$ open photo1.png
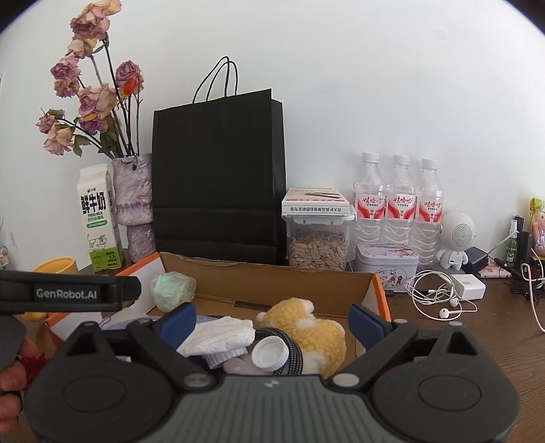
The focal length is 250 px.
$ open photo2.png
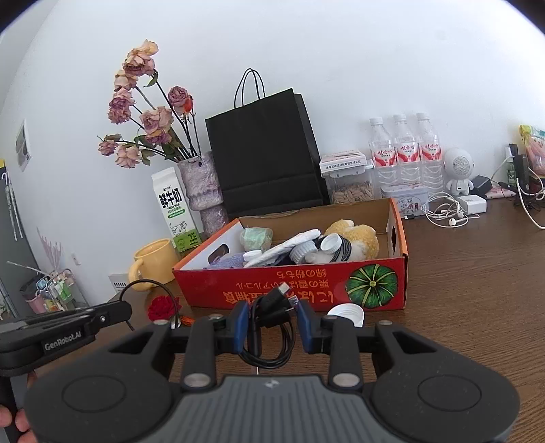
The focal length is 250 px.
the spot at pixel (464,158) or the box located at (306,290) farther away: The spot at pixel (464,158)
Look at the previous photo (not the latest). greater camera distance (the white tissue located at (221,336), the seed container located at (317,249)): The seed container
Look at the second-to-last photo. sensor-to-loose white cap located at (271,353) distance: 191 mm
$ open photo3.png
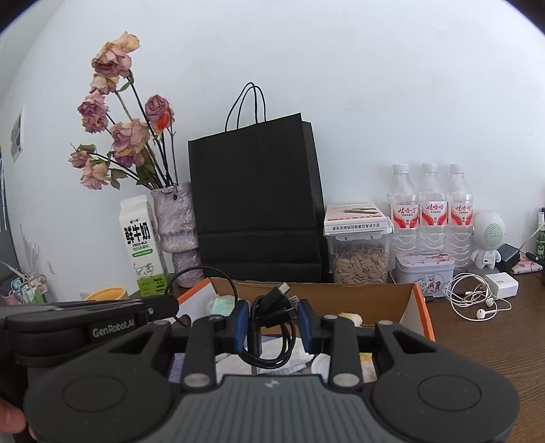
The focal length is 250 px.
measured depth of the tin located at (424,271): 369 mm
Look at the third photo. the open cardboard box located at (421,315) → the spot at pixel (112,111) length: 980 mm
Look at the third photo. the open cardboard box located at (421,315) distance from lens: 237 mm
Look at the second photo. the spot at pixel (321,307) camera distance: 300 mm
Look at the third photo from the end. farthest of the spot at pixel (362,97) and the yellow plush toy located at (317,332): The spot at pixel (362,97)
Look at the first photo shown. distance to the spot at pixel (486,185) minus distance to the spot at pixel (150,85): -87 mm
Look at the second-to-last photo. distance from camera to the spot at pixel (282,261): 366 mm
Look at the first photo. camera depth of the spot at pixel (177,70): 470 mm
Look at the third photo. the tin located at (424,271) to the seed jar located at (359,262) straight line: 116 mm
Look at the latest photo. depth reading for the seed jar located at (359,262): 418 mm
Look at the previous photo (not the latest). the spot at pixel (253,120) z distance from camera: 551 mm
